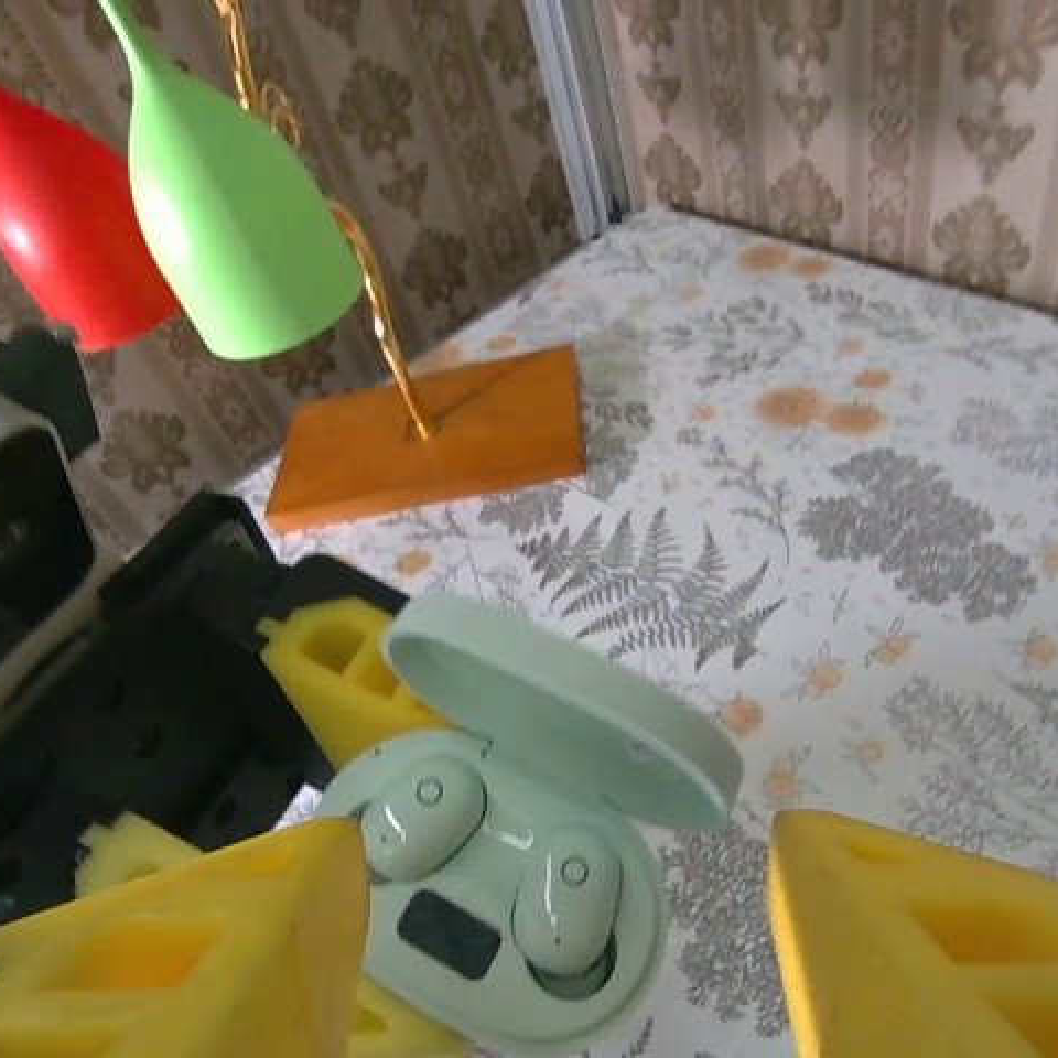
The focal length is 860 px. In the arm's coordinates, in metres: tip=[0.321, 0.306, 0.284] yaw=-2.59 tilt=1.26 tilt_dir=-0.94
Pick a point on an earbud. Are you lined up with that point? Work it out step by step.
Earbud: pixel (426, 816)
Going straight down, the gripper lands at: (637, 992)
Error right in the picture ≈ -0.029 m
Error up in the picture ≈ 0.024 m
Picture right, in the arm's axes = (cos(yaw), sin(yaw)) = (cos(-2.59), sin(-2.59)) = (-0.852, -0.524)
Picture up, in the arm's axes = (-sin(yaw), cos(yaw)) = (0.524, -0.852)
Move = error right · picture right + error up · picture up = -0.029 · (-0.852, -0.524) + 0.024 · (0.524, -0.852) = (0.037, -0.005) m
Goal = tip + move = (0.321, 0.306) + (0.037, -0.005) = (0.358, 0.301) m
Distance to move = √(0.037² + (-0.005)²) = 0.037 m
Lined up (within 0.02 m)? 0.037 ≥ 0.02, so no
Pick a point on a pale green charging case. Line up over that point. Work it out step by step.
Pale green charging case: pixel (574, 739)
Going straight down, the gripper lands at: (637, 992)
Error right in the picture ≈ -0.005 m
Error up in the picture ≈ 0.034 m
Picture right, in the arm's axes = (cos(yaw), sin(yaw)) = (cos(-2.59), sin(-2.59)) = (-0.852, -0.524)
Picture up, in the arm's axes = (-sin(yaw), cos(yaw)) = (0.524, -0.852)
Move = error right · picture right + error up · picture up = -0.005 · (-0.852, -0.524) + 0.034 · (0.524, -0.852) = (0.022, -0.026) m
Goal = tip + move = (0.321, 0.306) + (0.022, -0.026) = (0.343, 0.280) m
Distance to move = √(0.022² + (-0.026)²) = 0.034 m
Lined up to begin with (within 0.02 m)? 0.034 ≥ 0.02, so no
